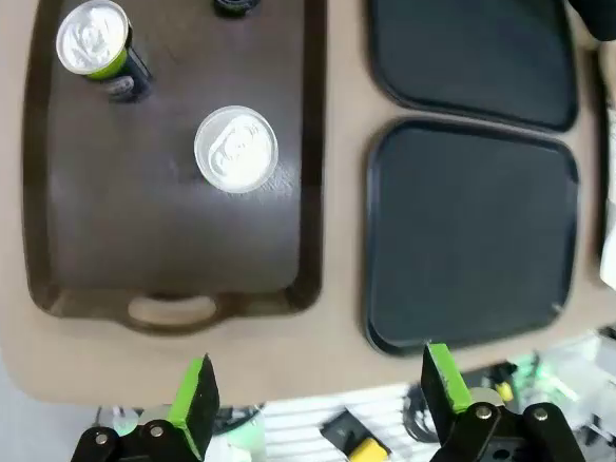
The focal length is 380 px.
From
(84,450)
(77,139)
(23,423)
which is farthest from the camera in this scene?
(23,423)

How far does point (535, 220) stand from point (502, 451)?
0.44 meters

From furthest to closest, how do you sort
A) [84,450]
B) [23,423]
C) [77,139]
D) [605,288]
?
1. [605,288]
2. [23,423]
3. [77,139]
4. [84,450]

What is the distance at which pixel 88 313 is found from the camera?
1.032ft

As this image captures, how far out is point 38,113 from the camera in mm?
283

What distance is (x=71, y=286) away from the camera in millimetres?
323

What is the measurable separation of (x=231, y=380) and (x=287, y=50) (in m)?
0.34

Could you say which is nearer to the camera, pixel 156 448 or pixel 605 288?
pixel 156 448

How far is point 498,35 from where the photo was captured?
0.40m

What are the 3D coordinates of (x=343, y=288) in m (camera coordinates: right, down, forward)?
(0.037, 0.060, 0.392)

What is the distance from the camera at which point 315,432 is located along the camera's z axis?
0.57 meters

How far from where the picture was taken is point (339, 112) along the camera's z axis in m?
0.36

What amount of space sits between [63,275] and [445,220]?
16.06 inches

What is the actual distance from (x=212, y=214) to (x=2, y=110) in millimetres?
251

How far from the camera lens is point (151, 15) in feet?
0.99

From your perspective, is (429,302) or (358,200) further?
(429,302)

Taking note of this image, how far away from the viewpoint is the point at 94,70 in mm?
200

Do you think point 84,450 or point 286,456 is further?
point 286,456

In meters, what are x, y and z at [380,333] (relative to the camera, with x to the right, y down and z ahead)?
(0.081, 0.114, 0.409)

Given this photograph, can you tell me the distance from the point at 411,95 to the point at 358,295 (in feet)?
0.73

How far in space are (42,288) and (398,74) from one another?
41.9cm

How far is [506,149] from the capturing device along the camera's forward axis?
1.373 feet

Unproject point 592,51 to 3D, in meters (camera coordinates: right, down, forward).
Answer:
(0.452, -0.300, 0.442)
